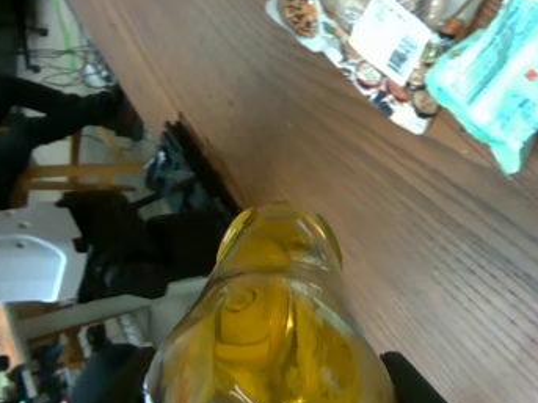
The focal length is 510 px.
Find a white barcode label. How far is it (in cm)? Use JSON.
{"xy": [389, 36], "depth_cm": 31.9}
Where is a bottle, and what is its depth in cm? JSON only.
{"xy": [270, 394], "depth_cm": 6.9}
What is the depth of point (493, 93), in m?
0.269
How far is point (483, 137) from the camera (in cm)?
27.7
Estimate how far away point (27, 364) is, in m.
1.427
